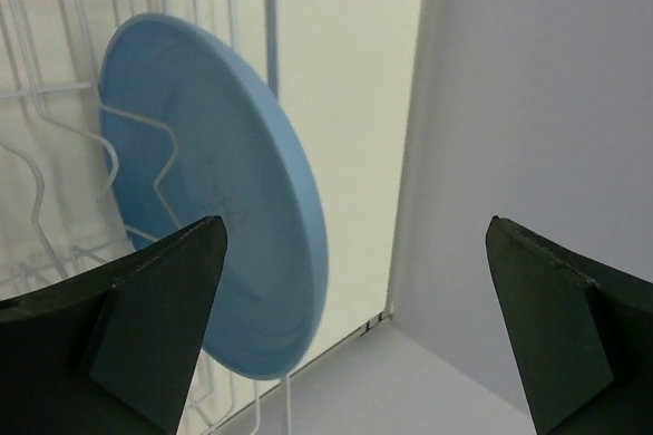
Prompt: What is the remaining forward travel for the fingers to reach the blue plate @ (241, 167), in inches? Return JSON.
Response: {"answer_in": 1.8}

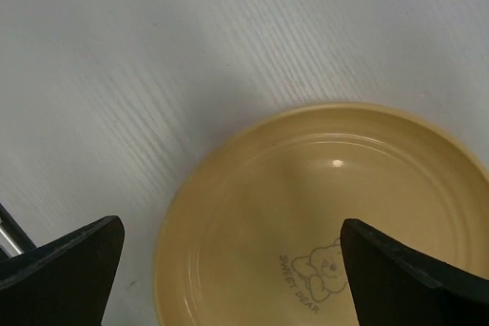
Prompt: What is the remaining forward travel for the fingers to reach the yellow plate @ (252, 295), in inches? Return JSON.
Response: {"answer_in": 0.3}

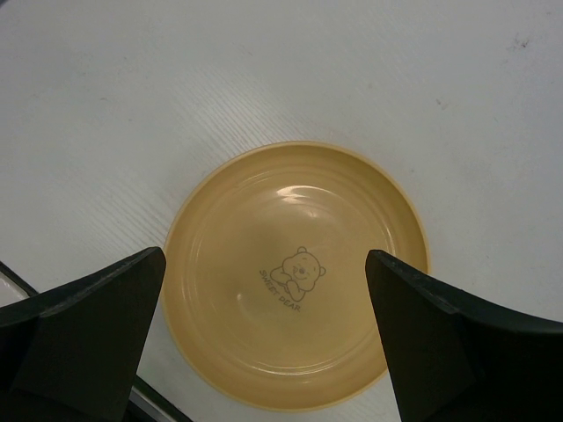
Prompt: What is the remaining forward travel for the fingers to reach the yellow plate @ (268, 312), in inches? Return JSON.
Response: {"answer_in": 1.2}

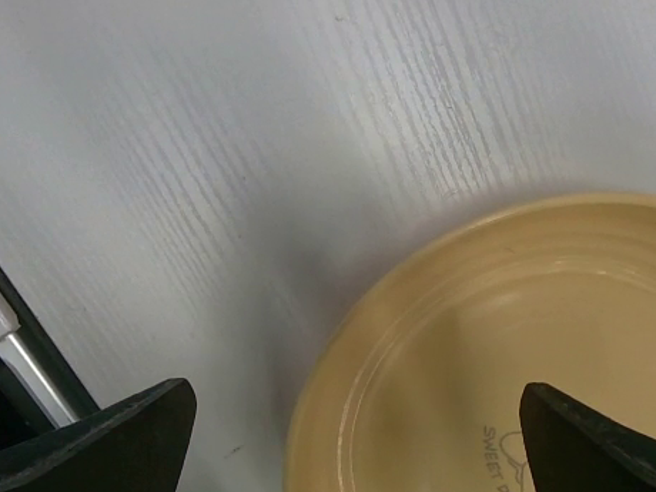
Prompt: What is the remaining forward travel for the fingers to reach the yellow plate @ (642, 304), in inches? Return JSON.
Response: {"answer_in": 1.9}

